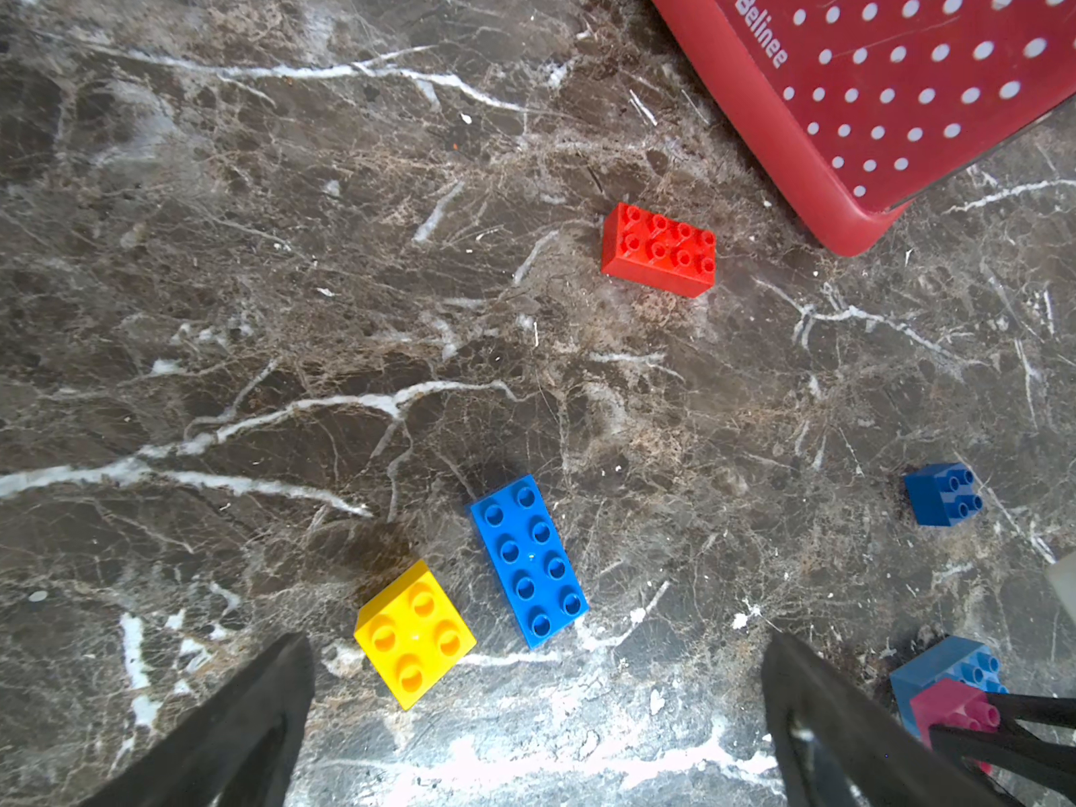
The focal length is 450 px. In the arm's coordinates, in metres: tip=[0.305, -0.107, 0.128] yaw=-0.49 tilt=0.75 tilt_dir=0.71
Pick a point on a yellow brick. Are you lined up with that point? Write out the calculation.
Yellow brick: pixel (415, 633)
Going straight down, the gripper lands at: (454, 581)
Gap right in the picture ≈ -0.019 m
Gap up in the picture ≈ -0.010 m
Picture right, in the arm's axes = (cos(yaw), sin(yaw)) = (cos(-0.49), sin(-0.49)) = (0.882, -0.471)
Picture up, in the arm's axes = (-sin(yaw), cos(yaw)) = (0.471, 0.882)
Move = gap right * picture right + gap up * picture up = -0.019 * (0.882, -0.471) + (-0.010) * (0.471, 0.882) = (-0.021, 0.000) m
Goal = tip + move = (0.305, -0.107) + (-0.021, 0.000) = (0.284, -0.107) m
Distance to move = sqrt((-0.021)^2 + 0.000^2) = 0.021 m
Lined up (within 0.02 m)? 0.021 >= 0.02, so no
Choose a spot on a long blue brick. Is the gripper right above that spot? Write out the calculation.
Long blue brick: pixel (529, 559)
Going straight down, the gripper lands at: (454, 581)
Gap right in the picture ≈ 0.030 m
Gap up in the picture ≈ 0.010 m
Picture right, in the arm's axes = (cos(yaw), sin(yaw)) = (cos(-0.49), sin(-0.49)) = (0.882, -0.471)
Picture up, in the arm's axes = (-sin(yaw), cos(yaw)) = (0.471, 0.882)
Move = gap right * picture right + gap up * picture up = 0.030 * (0.882, -0.471) + 0.010 * (0.471, 0.882) = (0.031, -0.005) m
Goal = tip + move = (0.305, -0.107) + (0.031, -0.005) = (0.336, -0.112) m
Distance to move = sqrt(0.031^2 + (-0.005)^2) = 0.031 m
Lined up (within 0.02 m)? 0.031 >= 0.02, so no
